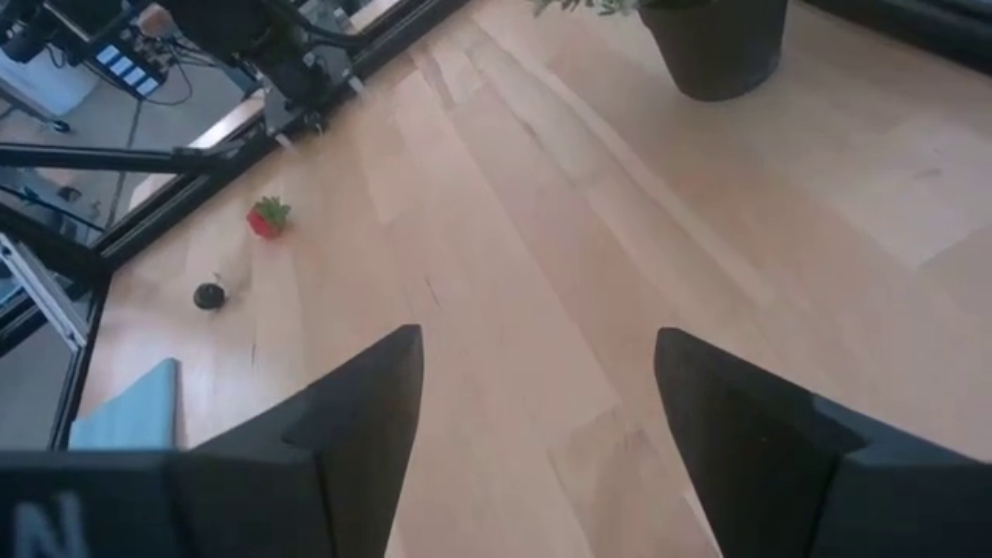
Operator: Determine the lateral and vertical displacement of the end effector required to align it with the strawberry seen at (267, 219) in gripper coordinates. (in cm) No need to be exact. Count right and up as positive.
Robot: -23, -6
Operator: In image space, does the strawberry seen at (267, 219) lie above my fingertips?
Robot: yes
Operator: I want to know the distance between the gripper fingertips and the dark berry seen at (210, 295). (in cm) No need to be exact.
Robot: 45
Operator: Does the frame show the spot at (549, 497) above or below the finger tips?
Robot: below
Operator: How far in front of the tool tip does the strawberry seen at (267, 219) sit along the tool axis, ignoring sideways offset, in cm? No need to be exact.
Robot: 37
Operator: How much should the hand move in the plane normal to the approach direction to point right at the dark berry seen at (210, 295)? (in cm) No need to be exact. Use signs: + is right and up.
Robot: -27, -12
